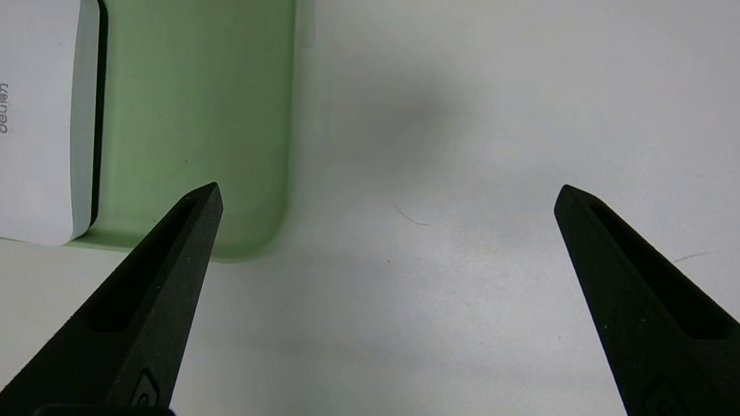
How far into the scene is the point at column 616, row 37, counting from the camera?
Answer:
about 8.5 in
What's the distance to the white case at pixel column 14, row 100 from the camera position?
Answer:
about 7.7 in
Not the pixel distance, the real one: how far is the white case at pixel column 14, row 100 from the point at column 591, row 132?
Answer:
about 10.8 in
Distance, the point at column 432, row 276 to the point at column 628, row 79?
Answer:
about 5.3 in
So how far away from us is the point at column 591, row 132 in this picture?
Answer:
about 8.7 in
Compute the depth of the point at column 432, row 276 in camera coordinates.
Answer:
about 9.1 in
Depth of the point at column 251, row 302 from the viewer?
Answer:
about 9.3 in
